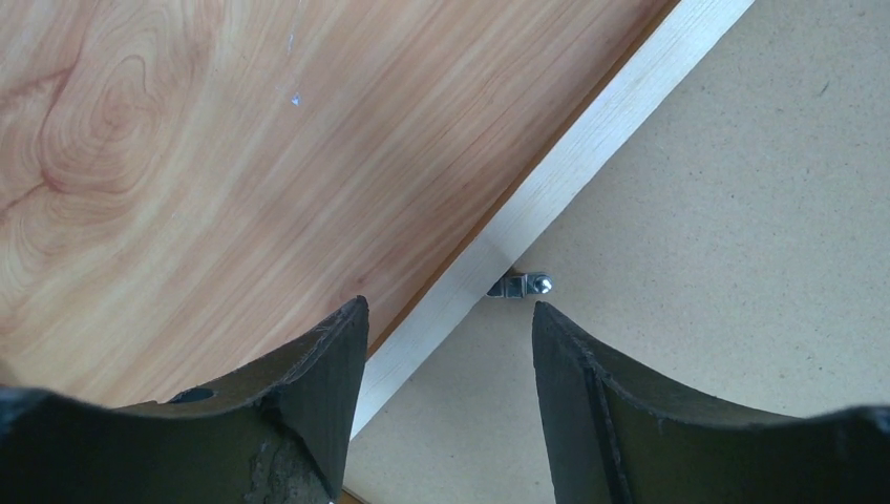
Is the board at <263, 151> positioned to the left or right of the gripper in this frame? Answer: Left
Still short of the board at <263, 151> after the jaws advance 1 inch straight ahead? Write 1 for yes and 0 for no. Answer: 1
